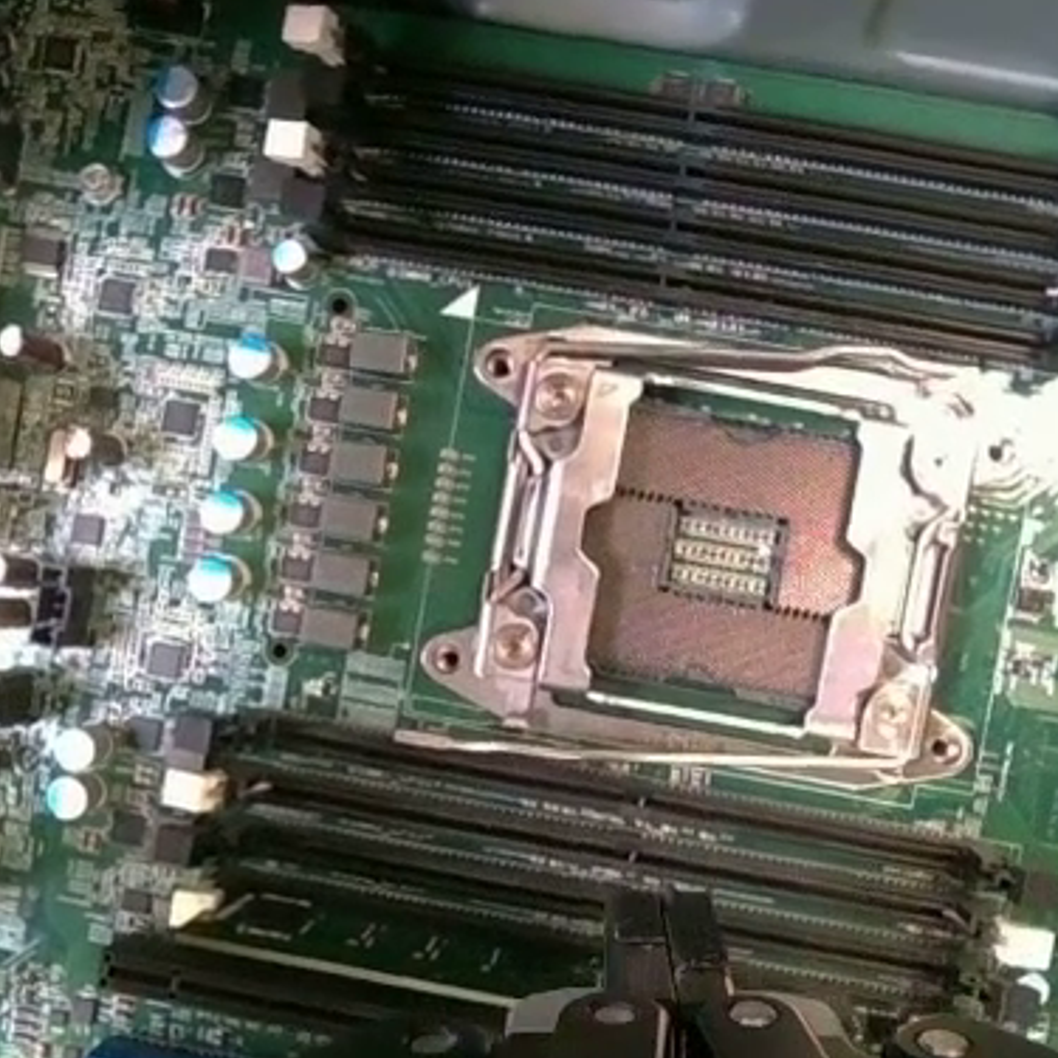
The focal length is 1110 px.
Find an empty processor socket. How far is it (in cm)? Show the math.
Position in the image: (709, 551)
Edge pixels: (498, 527), (948, 572)
Size in the image = sqrt((948 - 498)^2 + (572 - 527)^2) = 452 px
Real size: about 8.2 cm
Depth = focal length * real size / size in the image = 1110 * 8.2 / 452 = 20.1 cm
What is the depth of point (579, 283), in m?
0.20
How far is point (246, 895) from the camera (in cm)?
19.9
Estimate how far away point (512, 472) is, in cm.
20.3
